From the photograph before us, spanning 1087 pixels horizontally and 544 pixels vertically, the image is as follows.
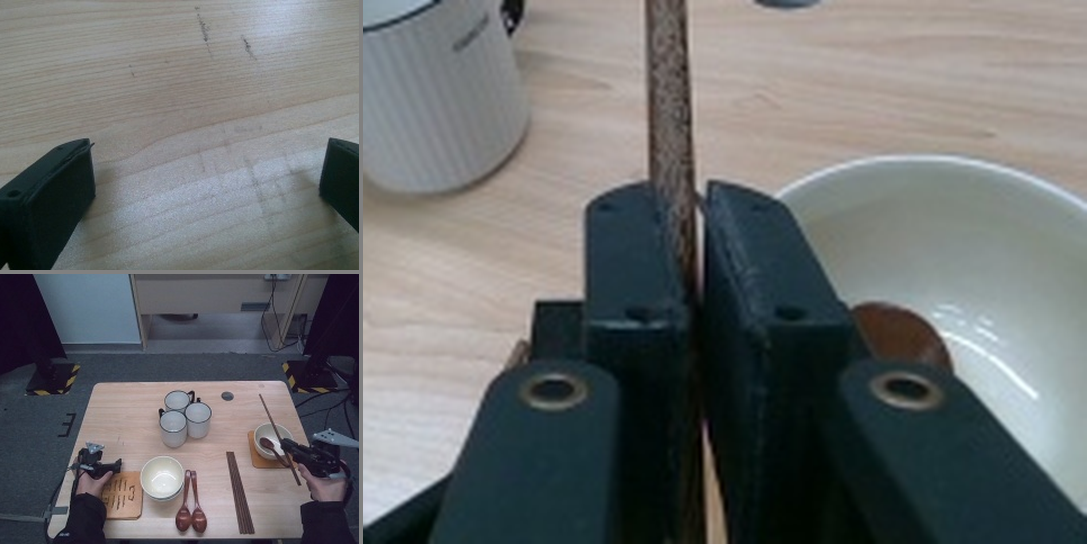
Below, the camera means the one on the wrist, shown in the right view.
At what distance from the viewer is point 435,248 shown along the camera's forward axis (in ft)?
1.165

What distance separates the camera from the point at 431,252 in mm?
354

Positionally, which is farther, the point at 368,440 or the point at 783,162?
the point at 783,162

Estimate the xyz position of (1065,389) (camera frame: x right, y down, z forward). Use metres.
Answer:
(0.099, 0.034, 0.269)

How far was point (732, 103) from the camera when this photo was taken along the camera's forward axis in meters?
0.397

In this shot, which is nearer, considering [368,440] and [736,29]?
[368,440]

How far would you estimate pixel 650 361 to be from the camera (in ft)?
0.250

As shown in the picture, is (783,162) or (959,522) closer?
(959,522)

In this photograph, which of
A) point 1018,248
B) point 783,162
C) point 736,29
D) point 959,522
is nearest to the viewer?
point 959,522

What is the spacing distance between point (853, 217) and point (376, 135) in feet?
0.655

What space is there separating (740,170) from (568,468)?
31.5 cm

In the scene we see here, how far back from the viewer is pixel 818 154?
37.3 centimetres

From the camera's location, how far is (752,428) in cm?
7.9

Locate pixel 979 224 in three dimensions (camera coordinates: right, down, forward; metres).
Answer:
(0.078, -0.015, 0.277)

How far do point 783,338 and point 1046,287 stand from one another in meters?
0.216

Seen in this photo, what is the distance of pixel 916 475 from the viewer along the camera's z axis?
2.50 inches

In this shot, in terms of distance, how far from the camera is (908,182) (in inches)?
10.80

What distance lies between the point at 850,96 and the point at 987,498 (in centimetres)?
34.8

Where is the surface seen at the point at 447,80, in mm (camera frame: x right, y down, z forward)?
(-112, -77, 328)

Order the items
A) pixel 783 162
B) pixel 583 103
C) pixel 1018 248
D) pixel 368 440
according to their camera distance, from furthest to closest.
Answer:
1. pixel 583 103
2. pixel 783 162
3. pixel 368 440
4. pixel 1018 248

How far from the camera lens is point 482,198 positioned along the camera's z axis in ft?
1.220

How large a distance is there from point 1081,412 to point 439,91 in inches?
9.93
